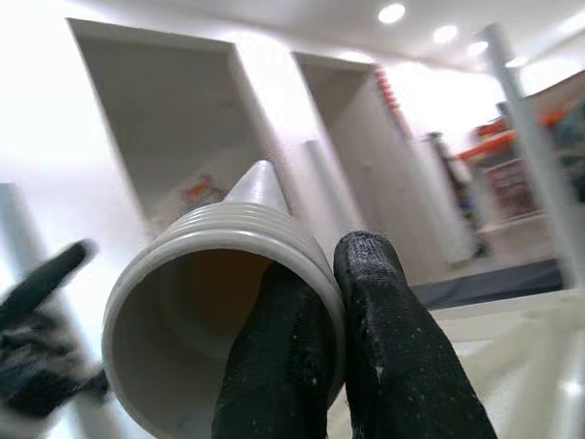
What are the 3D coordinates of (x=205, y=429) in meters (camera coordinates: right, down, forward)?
(-0.018, 0.044, 0.081)

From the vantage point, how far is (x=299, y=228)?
0.085m

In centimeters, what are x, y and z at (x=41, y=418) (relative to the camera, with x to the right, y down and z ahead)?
(-17.2, 13.6, 26.7)

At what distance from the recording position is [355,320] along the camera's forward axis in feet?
0.214

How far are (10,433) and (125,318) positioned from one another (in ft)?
0.866

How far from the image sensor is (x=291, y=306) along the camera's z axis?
2.49 inches

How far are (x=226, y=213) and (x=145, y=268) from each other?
0.71 inches

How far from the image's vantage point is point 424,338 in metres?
0.059

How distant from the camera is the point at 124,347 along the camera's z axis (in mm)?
76

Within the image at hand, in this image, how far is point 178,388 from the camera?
3.36 inches

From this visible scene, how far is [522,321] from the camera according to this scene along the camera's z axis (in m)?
0.552

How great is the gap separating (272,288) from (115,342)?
0.032 meters

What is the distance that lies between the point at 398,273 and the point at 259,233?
0.028 m

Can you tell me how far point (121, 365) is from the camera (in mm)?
74

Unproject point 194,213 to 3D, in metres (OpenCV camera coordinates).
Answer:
(-0.020, -0.001, 0.081)

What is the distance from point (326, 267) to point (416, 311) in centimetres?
1.8

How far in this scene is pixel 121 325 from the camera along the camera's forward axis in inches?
2.94
